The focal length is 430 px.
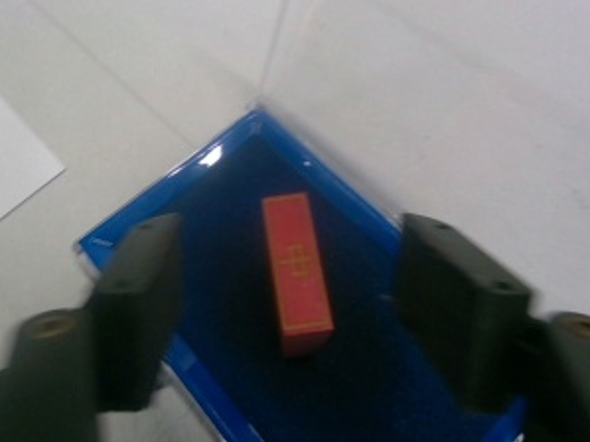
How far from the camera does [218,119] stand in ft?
0.59

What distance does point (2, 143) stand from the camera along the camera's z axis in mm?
172

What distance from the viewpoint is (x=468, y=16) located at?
206 mm

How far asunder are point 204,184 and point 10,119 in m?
0.10

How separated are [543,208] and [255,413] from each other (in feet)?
0.41

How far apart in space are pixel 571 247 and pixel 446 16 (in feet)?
0.38

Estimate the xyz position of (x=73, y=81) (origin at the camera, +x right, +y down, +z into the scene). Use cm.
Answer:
(-10.2, -6.4, 18.8)

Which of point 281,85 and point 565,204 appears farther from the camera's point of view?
point 281,85

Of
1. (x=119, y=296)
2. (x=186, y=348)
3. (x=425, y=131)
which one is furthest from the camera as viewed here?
(x=425, y=131)

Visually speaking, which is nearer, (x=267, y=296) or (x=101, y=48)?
(x=267, y=296)

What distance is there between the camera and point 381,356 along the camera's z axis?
0.421 ft

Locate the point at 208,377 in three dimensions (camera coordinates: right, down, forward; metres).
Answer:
(-0.025, 0.046, 0.123)

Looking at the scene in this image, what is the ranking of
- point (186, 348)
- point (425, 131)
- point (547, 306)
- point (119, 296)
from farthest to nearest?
point (425, 131), point (547, 306), point (186, 348), point (119, 296)

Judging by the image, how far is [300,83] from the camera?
0.19 meters

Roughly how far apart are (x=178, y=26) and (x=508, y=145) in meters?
0.16

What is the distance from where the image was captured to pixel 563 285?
0.507ft

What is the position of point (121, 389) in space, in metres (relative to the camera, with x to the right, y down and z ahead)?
(-0.028, 0.027, 0.067)

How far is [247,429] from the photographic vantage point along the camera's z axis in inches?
4.66

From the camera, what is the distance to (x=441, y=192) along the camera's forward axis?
0.17 m

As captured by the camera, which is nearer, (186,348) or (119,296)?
(119,296)

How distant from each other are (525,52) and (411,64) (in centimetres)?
5.0

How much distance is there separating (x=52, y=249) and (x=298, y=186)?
96mm

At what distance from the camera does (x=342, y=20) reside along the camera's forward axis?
0.20 meters
